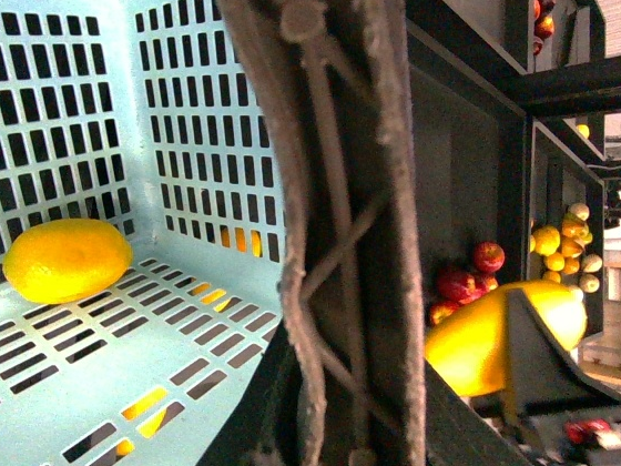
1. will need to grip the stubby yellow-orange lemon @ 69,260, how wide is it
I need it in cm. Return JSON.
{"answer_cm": 5.3}
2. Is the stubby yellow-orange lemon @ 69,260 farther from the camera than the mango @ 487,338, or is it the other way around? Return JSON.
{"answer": "stubby yellow-orange lemon"}
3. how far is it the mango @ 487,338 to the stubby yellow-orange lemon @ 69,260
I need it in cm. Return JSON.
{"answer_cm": 24.4}
